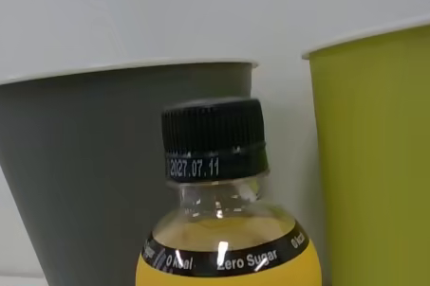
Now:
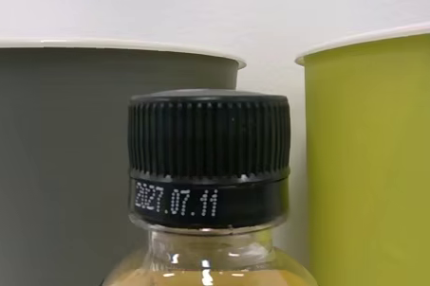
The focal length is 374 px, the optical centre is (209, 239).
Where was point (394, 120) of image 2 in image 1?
[383, 101]
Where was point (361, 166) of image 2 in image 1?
[360, 142]
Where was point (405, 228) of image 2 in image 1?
[401, 191]
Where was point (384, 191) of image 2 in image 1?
[381, 161]
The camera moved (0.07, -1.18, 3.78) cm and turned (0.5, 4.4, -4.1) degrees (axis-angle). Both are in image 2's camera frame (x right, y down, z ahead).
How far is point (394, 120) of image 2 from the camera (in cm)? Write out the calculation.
Same point in image 1: (383, 101)
Lens distortion: small
Without the rotation = (383, 101) rotated by (-0.5, -4.4, 4.1) degrees = (358, 120)
Parallax in x = 358 - 394 = -36 px
Pixels from centre = 358 - 209 = 149 px
Depth = (focal length × move right - pixels from centre × move ahead) / parallax = (374 × 0.07 - 149 × 3.78) / (-36) = (26.18 - 563.22) / (-36) = -537.04 / (-36) = 14.9 cm
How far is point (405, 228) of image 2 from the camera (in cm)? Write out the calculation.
Same point in image 1: (401, 191)
Lens distortion: small
Without the rotation = (401, 191) rotated by (-0.5, -4.4, 4.1) degrees = (369, 208)
Parallax in x = 369 - 405 = -36 px
Pixels from centre = 369 - 209 = 160 px
Depth = (focal length × move right - pixels from centre × move ahead) / parallax = (374 × 0.07 - 160 × 3.78) / (-36) = (26.18 - 604.8) / (-36) = -578.62 / (-36) = 16.1 cm
